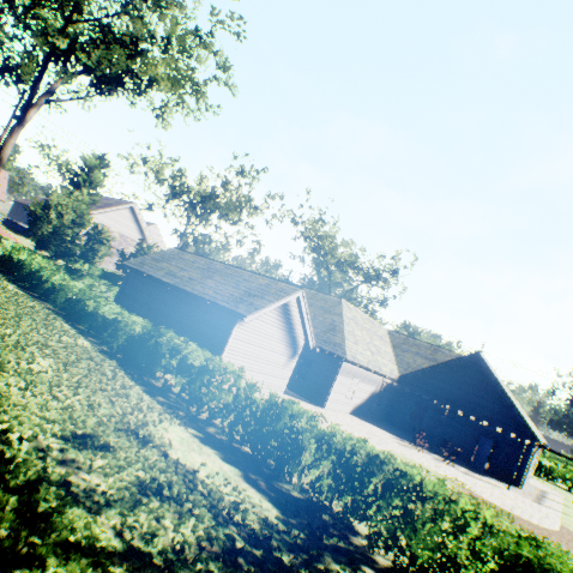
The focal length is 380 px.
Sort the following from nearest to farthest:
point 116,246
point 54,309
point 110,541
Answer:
1. point 110,541
2. point 54,309
3. point 116,246

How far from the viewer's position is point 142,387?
38.3 feet

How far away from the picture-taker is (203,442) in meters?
9.43

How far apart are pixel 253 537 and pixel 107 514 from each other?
260 centimetres

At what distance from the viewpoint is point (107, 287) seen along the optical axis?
3257 cm

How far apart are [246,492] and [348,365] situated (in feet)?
57.4

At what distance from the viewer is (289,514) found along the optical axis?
25.2 ft

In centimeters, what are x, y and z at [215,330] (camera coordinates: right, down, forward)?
(-318, 199, 1707)

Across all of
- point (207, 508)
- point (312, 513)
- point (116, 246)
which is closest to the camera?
point (207, 508)

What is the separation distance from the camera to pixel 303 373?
25827 mm

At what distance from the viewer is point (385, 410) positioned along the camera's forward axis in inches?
1222

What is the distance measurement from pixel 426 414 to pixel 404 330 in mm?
44884

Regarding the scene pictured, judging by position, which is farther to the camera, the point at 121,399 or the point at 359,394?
the point at 359,394

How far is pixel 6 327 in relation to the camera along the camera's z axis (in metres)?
9.76

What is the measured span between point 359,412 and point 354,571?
71.2 feet

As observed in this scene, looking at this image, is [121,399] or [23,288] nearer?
[121,399]

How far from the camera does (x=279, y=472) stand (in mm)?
9416

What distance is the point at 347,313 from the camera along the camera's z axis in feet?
99.1

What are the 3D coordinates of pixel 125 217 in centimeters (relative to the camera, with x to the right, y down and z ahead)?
(-2474, -1044, 5945)

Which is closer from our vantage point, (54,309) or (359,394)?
(54,309)

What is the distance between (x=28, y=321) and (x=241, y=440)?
8.13 meters

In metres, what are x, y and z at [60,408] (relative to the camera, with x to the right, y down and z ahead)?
(-4.12, 2.23, 6.93)

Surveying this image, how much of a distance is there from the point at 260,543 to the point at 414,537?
3.17m
